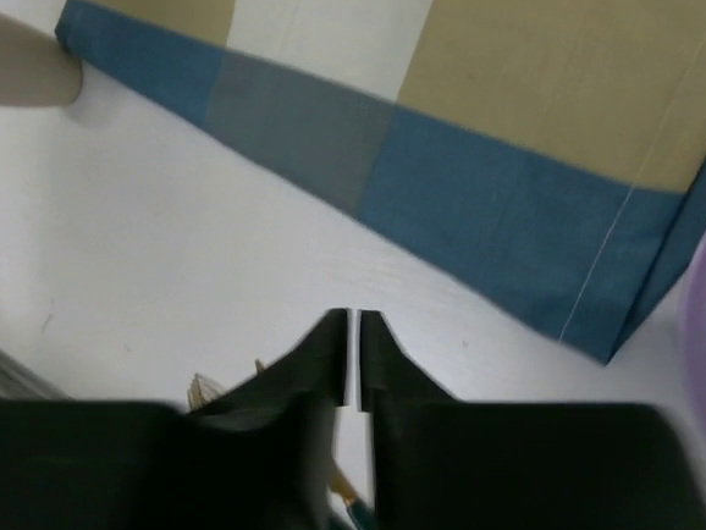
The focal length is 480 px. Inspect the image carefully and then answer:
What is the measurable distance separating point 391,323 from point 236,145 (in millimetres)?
163

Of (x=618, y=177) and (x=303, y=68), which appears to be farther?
(x=303, y=68)

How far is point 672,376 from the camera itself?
0.216 meters

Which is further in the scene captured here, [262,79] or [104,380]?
[104,380]

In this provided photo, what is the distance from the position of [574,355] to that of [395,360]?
0.173 meters

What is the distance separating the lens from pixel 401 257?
27.9 centimetres

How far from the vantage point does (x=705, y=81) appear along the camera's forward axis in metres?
0.196

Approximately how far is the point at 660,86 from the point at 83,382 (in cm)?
51.6

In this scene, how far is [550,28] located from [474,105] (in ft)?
0.163

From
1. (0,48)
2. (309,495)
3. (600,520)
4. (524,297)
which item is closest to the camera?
(600,520)

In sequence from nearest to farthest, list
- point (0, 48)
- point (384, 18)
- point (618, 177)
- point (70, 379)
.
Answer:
point (618, 177) → point (384, 18) → point (0, 48) → point (70, 379)

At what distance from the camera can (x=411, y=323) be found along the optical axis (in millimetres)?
281

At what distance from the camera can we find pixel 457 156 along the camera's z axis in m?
0.255

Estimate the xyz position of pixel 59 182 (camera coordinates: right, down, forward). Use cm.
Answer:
(-27.4, -7.7, 45.4)

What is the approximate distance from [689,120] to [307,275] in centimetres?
22.2

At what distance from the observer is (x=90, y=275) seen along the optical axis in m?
0.444

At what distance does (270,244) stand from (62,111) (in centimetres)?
26.5

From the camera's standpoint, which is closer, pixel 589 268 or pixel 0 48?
pixel 589 268

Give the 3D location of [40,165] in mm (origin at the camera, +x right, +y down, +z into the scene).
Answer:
(-300, -96, 467)

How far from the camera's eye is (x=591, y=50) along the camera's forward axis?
217 mm

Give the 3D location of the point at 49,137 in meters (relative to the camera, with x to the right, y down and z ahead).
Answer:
(-0.284, -0.120, 0.455)

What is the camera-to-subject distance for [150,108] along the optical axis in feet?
1.243

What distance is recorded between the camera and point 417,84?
26.2cm
